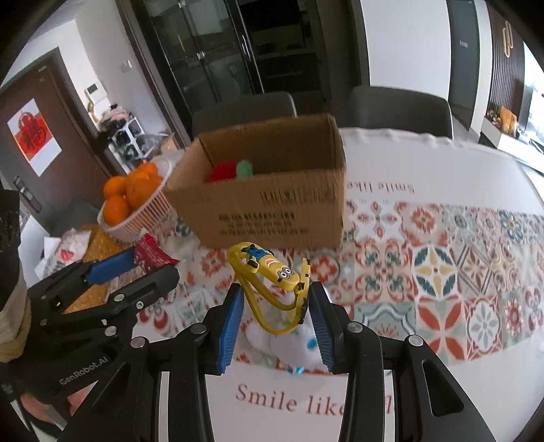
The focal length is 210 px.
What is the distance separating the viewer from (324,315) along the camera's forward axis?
8.3 centimetres

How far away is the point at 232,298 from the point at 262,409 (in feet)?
0.719

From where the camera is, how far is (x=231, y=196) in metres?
0.245

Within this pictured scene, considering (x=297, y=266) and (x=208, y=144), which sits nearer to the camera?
(x=297, y=266)

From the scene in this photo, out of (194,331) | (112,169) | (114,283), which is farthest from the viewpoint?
(112,169)

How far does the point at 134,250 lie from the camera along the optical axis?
0.152 m

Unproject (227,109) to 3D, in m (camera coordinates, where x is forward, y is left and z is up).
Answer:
(0.588, 0.156, 0.410)

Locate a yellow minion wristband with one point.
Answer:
[272,282]

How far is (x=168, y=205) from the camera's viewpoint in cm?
45.8

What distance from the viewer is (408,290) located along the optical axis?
0.252m

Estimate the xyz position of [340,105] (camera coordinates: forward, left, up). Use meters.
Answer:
(1.365, -0.512, 1.009)

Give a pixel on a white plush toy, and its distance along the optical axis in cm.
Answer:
(289, 343), 20.1 cm

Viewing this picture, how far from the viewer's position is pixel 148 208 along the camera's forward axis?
15.97 inches

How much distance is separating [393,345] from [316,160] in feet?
1.100

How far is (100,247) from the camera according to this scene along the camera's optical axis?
36.2cm

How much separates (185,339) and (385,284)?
0.917 feet

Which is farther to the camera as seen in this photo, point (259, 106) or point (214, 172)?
point (259, 106)

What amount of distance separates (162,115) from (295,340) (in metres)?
1.909

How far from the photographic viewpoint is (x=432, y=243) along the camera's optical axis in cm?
28.0

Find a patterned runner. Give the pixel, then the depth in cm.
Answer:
(442, 265), 25.4 cm

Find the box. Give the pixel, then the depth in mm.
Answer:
(269, 190), 230 mm
